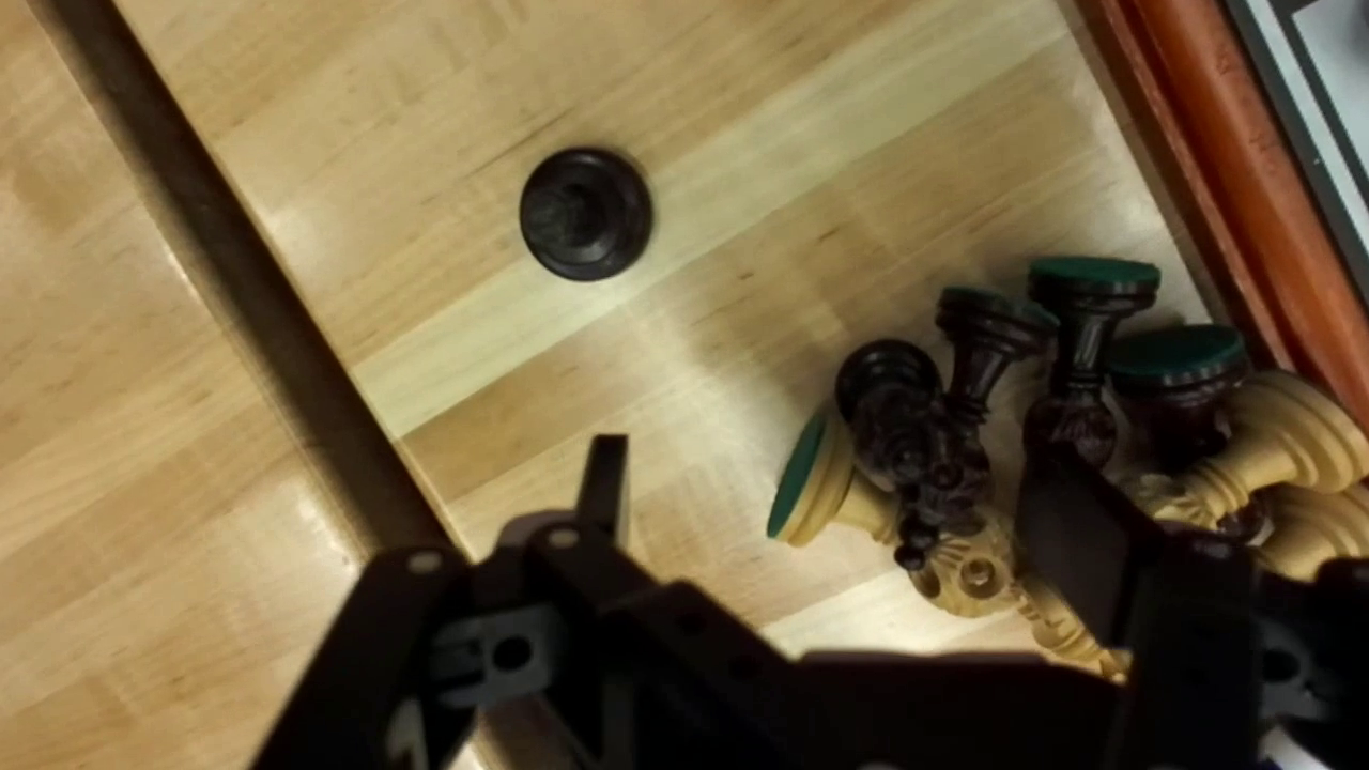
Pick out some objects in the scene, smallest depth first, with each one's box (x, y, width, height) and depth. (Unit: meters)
1. light wooden chess piece: [1123, 371, 246, 159]; 0.169 m
2. dark brown chess piece: [1108, 324, 163, 216]; 0.176 m
3. dark brown chess piece: [1024, 257, 136, 210]; 0.178 m
4. light wooden chess piece: [1257, 484, 112, 97]; 0.179 m
5. dark brown chess piece: [895, 287, 163, 282]; 0.182 m
6. light wooden chess piece: [767, 409, 130, 137]; 0.188 m
7. light wooden chess piece: [909, 511, 110, 107]; 0.195 m
8. dark brown chess piece: [835, 339, 107, 151]; 0.196 m
9. wooden chess board: [0, 0, 1270, 767]; 0.208 m
10. dark brown chess piece: [520, 149, 133, 132]; 0.210 m

